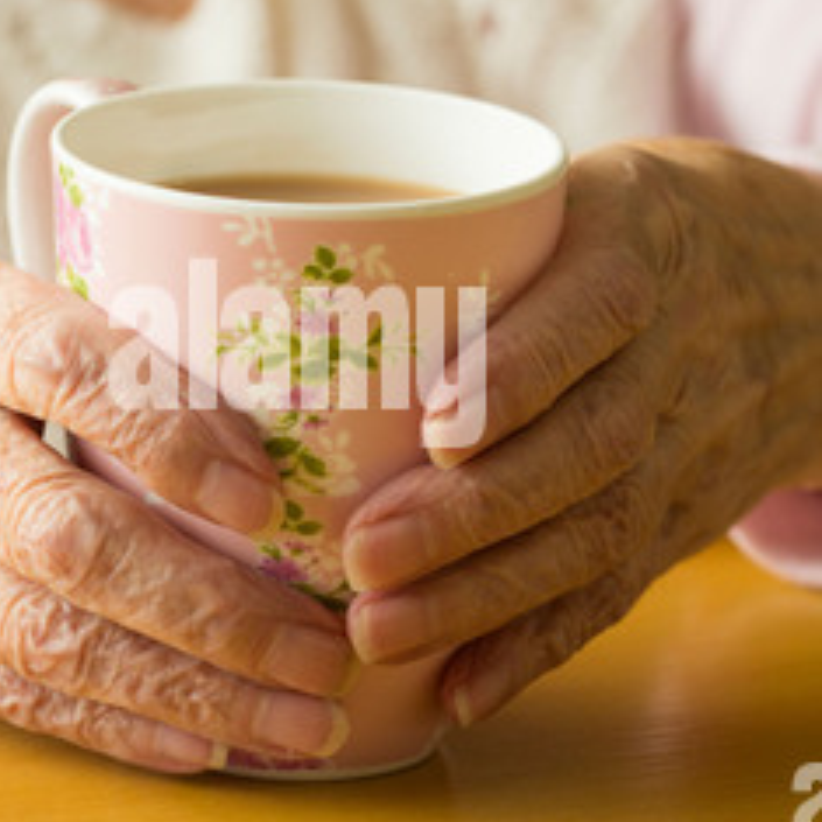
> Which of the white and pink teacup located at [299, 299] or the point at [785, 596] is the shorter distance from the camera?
the white and pink teacup located at [299, 299]
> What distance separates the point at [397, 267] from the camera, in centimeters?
53.0 cm
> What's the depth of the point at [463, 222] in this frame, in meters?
0.535 m
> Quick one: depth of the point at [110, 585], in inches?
22.0 in
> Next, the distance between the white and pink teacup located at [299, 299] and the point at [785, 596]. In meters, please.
0.184 m
